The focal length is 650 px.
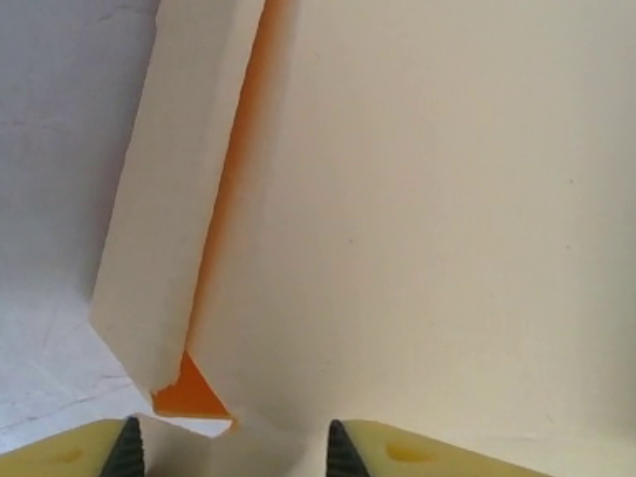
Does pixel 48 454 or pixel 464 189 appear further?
pixel 464 189

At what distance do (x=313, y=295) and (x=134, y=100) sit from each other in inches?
2.52

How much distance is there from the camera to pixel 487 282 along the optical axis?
0.126 meters

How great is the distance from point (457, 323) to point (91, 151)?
0.080 metres

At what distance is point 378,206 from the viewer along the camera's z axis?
0.355ft

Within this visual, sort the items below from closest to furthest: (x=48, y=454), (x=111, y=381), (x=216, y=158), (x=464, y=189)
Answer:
(x=48, y=454), (x=216, y=158), (x=464, y=189), (x=111, y=381)

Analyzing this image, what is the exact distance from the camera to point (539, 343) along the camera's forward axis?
136 millimetres

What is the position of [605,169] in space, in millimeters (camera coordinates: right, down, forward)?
(61, -15, 147)

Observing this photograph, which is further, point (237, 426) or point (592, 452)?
point (592, 452)

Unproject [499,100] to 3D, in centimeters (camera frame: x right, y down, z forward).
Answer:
(3.3, -2.6, 12.5)

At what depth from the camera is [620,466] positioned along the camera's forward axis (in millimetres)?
155

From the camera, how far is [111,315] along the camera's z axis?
0.402 ft

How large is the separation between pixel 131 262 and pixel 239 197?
31 mm

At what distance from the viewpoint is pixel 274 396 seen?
97 mm

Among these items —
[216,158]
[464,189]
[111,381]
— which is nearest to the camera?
[216,158]

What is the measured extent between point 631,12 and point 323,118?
92 mm

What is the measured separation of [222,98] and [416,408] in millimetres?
62

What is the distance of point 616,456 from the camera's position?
15.4cm

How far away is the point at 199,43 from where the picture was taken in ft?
0.353

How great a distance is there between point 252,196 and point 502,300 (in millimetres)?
58

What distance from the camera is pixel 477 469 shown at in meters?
0.076

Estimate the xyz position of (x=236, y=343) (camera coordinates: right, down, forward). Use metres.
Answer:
(-0.012, 0.015, 0.094)
